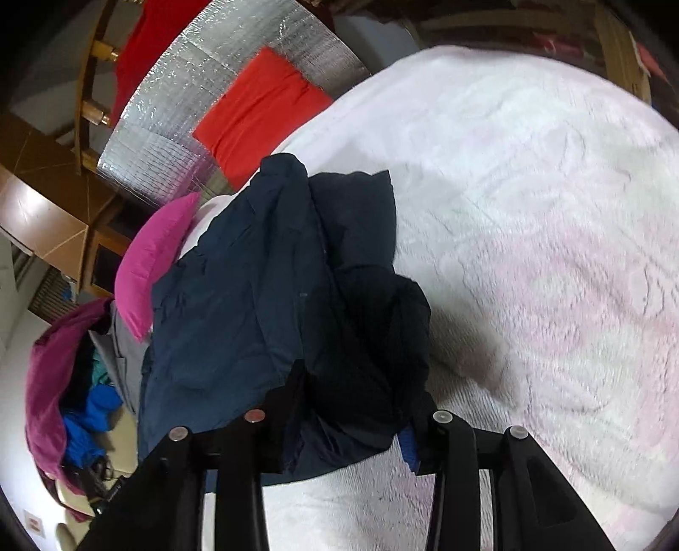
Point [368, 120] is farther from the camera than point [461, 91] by 101 mm.
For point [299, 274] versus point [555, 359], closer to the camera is point [555, 359].
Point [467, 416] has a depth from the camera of 108 mm.
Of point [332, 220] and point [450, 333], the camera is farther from point [332, 220].
